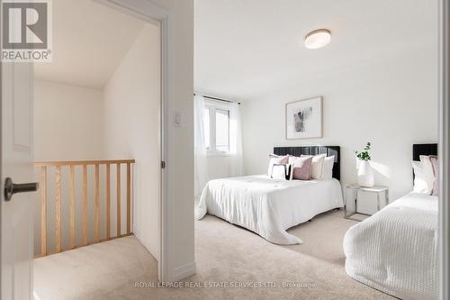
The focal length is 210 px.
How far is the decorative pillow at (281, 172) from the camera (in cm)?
350.2
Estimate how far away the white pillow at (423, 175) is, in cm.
247.9
